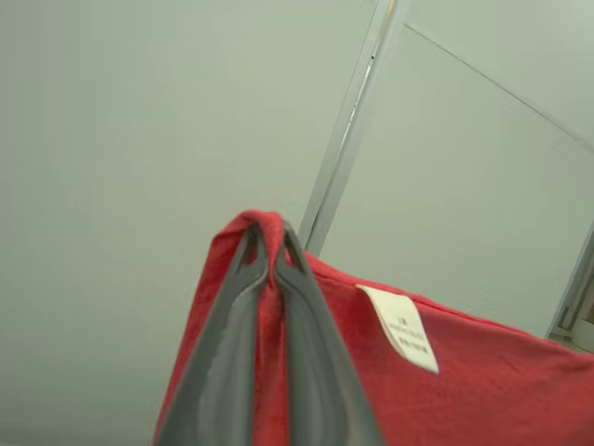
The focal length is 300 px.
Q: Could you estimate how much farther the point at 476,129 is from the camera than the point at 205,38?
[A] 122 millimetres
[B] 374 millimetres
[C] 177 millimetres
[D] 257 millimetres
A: [D]
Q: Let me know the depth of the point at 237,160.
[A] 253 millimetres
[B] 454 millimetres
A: [B]
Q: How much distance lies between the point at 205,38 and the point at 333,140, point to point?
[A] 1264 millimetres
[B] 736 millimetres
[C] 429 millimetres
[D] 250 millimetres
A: [D]
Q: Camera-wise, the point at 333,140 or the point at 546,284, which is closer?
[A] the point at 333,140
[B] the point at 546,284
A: [A]
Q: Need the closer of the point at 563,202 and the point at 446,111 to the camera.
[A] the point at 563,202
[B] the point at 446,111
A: [B]
